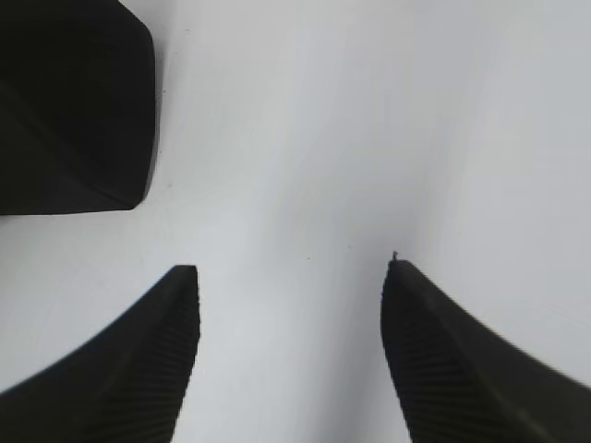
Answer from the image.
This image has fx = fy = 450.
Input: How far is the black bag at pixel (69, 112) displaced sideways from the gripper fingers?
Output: left: 13 centimeters
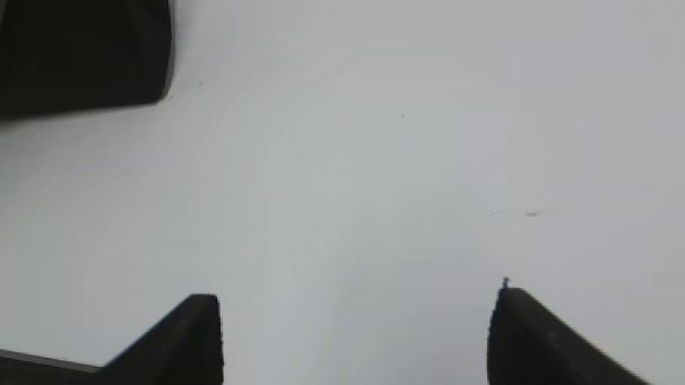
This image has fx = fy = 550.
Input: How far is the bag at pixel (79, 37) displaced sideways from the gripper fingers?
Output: left: 19 centimeters
